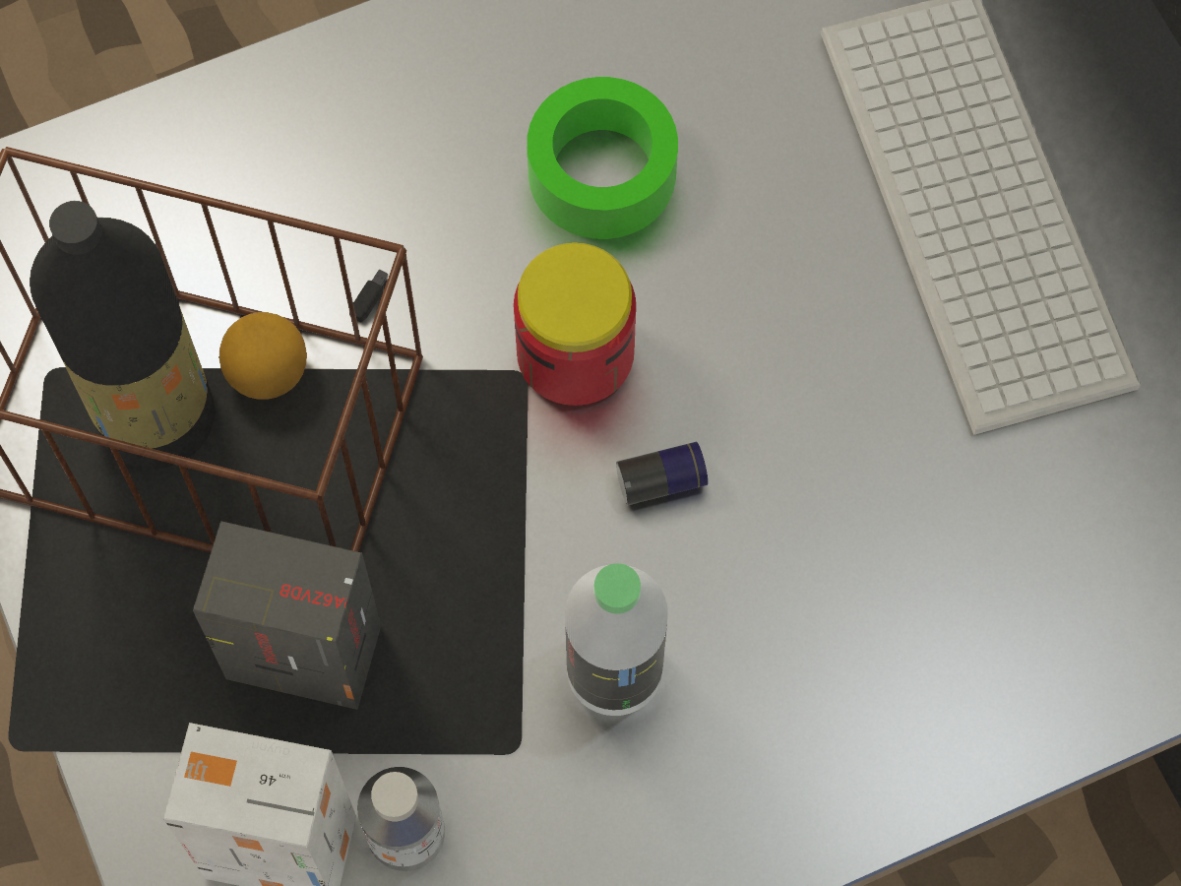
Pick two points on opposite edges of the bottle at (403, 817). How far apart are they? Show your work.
Actual size ≈ 5.3 cm
Edge pixels: (362, 828), (440, 809)
Apparent size = √((440 − 362)² + (828 − 809)²) = 80 px
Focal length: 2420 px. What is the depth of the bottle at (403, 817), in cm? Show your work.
Distance = focal length × actual size / apparent size = 2420 × 5.3 / 80 = 160.3 cm
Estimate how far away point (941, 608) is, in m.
1.75
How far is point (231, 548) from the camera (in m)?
1.59
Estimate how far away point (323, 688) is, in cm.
168.5
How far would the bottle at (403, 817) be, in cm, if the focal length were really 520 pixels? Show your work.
Distance = focal length × actual size / apparent size = 520 × 5.3 / 80 = 34.5 cm
